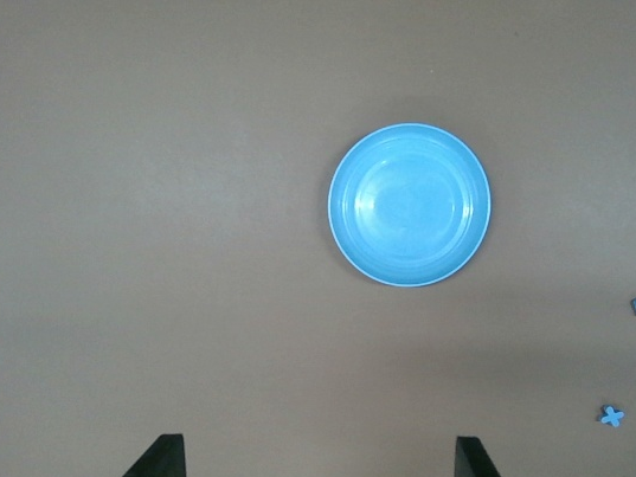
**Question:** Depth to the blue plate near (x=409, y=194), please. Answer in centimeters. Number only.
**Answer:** 58.2

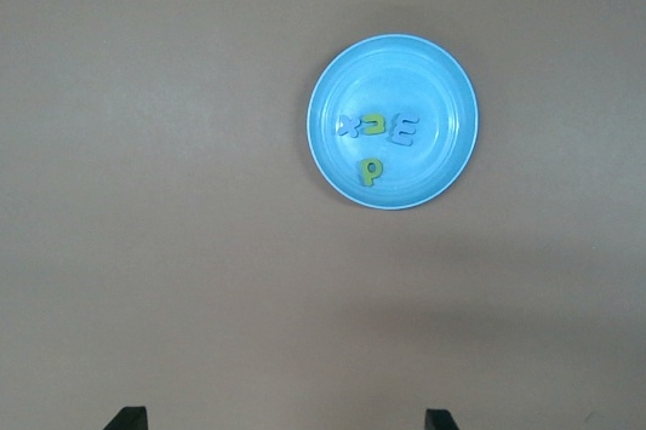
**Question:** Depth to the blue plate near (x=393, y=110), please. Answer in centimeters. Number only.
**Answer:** 56.5

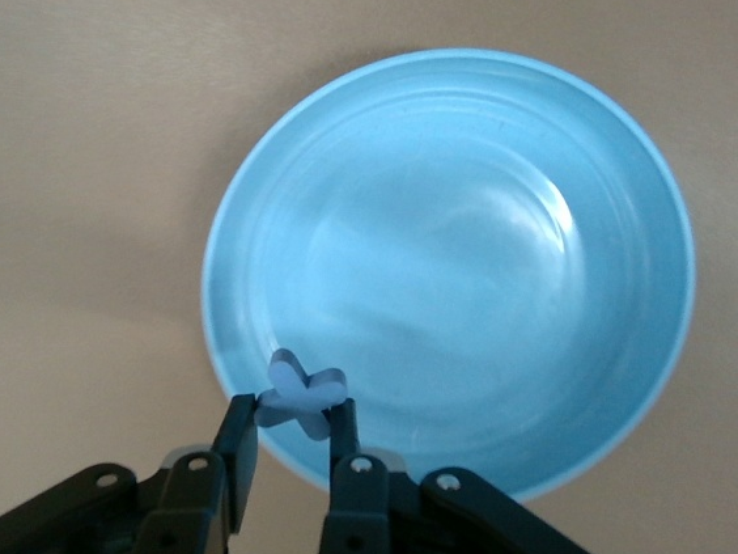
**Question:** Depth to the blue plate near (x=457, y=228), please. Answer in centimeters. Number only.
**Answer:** 22.2

